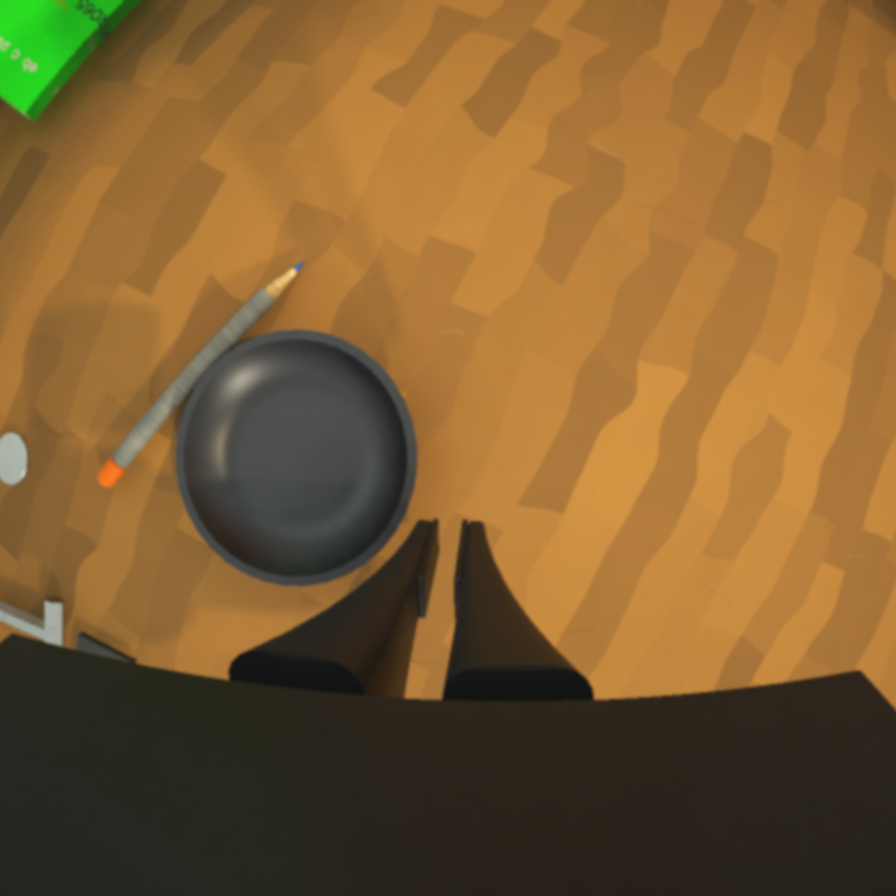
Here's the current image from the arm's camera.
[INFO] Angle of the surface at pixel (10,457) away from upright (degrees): 90 deg
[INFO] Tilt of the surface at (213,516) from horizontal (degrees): 49 deg
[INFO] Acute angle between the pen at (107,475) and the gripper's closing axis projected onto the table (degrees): 45 deg
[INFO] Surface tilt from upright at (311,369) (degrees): 56 deg
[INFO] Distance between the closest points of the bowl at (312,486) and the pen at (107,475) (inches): 0.4in
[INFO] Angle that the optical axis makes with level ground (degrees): 89 deg
